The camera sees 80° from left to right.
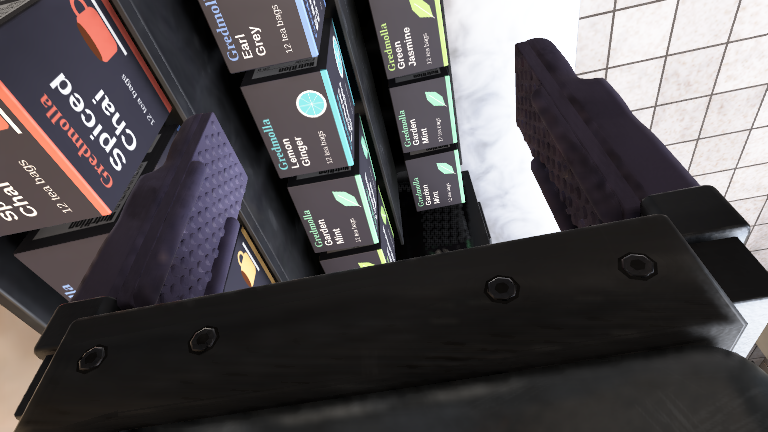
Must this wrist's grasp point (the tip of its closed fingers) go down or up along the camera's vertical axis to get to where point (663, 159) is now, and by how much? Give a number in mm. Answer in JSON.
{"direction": "down", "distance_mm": 22}

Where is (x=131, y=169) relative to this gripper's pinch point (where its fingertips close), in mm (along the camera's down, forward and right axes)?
(7, 100, -133)

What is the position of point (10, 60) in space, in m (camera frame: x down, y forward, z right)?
(-0.063, 0.186, -0.152)

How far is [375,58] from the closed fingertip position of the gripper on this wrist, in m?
0.459

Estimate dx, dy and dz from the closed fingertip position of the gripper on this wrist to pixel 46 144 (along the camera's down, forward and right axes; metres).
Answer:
(0.001, 0.049, -0.142)

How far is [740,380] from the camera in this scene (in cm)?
4.7

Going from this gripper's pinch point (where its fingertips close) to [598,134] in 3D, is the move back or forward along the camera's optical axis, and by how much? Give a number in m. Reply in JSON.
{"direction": "back", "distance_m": 0.054}

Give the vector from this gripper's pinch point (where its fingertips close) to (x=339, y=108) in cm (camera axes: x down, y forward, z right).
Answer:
(-5.2, 20.9, -3.0)

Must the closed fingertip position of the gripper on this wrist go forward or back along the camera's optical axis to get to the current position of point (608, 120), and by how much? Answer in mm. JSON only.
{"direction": "back", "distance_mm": 51}

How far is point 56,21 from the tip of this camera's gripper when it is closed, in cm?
17.3

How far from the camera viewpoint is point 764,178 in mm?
1989

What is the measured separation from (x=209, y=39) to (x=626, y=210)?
0.354 metres

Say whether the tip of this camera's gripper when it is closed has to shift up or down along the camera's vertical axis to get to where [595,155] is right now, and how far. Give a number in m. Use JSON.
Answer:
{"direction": "down", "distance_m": 0.020}

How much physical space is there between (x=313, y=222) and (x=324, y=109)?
0.120 m

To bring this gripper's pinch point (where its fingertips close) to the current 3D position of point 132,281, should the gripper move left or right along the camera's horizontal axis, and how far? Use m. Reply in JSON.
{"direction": "left", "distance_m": 0.047}

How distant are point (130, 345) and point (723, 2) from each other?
6.342ft

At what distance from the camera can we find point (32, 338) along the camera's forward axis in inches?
22.21

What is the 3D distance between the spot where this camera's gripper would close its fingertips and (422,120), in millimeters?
382

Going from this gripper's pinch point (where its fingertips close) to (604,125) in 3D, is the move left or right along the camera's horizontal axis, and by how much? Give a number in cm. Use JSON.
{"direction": "right", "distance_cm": 5.2}

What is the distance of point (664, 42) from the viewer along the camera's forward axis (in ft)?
5.091
